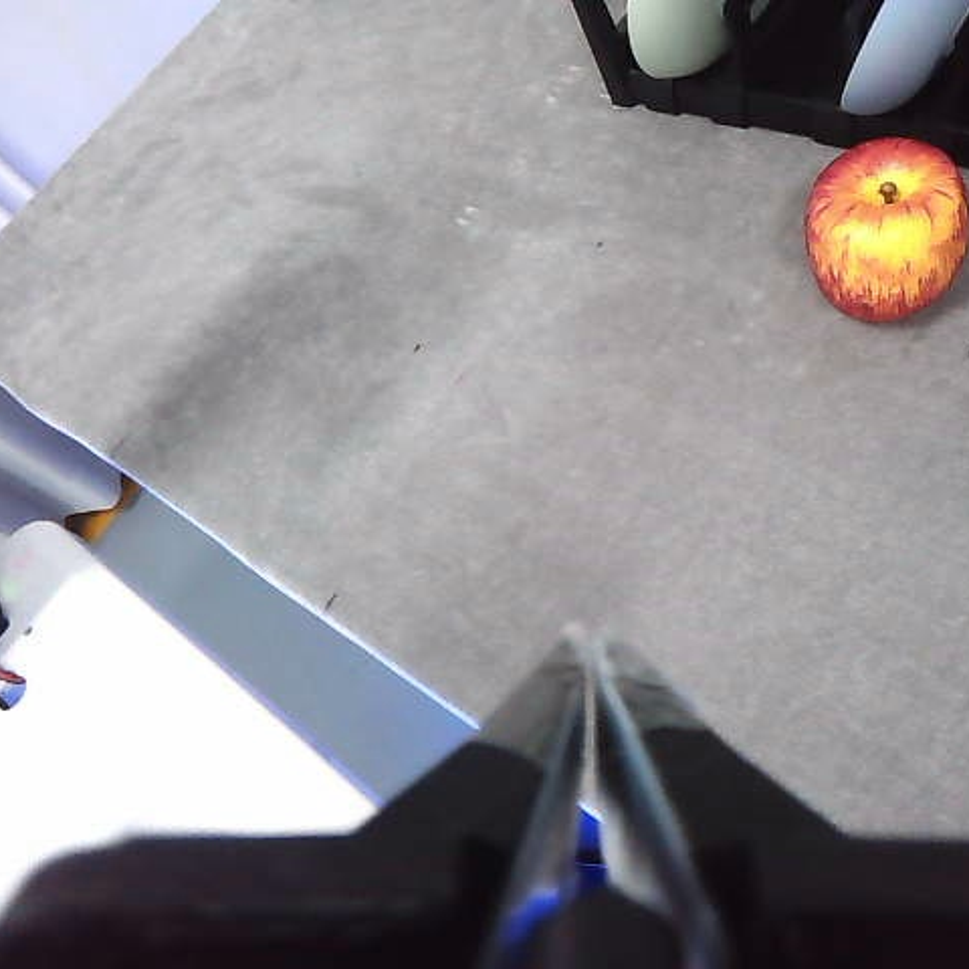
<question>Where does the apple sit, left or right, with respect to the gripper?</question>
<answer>right</answer>
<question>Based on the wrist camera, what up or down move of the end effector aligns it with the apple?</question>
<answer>3.6cm up</answer>
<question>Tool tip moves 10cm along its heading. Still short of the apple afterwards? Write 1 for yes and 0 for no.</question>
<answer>1</answer>
